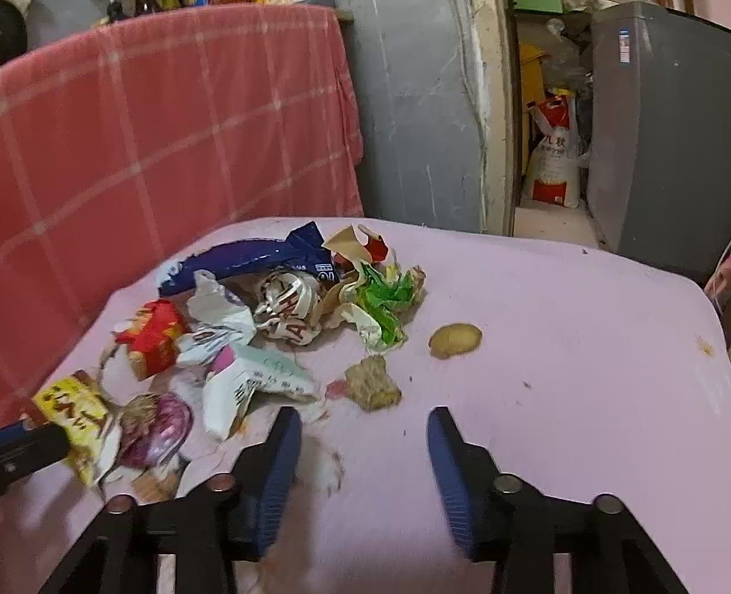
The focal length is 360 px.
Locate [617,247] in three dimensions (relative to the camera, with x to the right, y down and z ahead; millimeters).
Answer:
(756, -165, 863)

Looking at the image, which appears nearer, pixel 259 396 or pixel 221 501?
pixel 221 501

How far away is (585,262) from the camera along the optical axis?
20.4 centimetres

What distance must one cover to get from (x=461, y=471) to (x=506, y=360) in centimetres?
8.2

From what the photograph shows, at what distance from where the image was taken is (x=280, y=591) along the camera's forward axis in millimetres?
80

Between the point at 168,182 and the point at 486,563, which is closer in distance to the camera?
the point at 486,563

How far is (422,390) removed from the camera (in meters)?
0.147

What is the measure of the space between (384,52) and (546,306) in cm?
55.2

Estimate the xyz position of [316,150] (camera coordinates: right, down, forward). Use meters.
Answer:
(-0.070, -0.213, 0.480)

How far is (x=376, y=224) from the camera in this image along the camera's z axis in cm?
28.2

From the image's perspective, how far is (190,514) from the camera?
2.39 inches

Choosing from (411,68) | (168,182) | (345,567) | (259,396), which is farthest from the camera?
(411,68)

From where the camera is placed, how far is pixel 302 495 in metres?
0.110

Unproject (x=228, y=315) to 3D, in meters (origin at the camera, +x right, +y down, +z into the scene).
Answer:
(-0.072, 0.009, 0.177)

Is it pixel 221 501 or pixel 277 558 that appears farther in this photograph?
pixel 277 558

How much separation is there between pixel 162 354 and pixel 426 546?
157 mm

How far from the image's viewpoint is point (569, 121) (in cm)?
113.0

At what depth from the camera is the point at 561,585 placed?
0.069 meters

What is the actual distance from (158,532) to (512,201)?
29.93 inches

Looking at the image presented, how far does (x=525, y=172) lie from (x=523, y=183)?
0.051 metres

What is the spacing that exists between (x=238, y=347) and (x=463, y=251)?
15.6 cm

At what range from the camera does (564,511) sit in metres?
0.063

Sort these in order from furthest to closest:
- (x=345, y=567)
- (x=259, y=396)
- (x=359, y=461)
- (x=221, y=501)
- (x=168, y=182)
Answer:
(x=168, y=182) > (x=259, y=396) > (x=359, y=461) > (x=345, y=567) > (x=221, y=501)
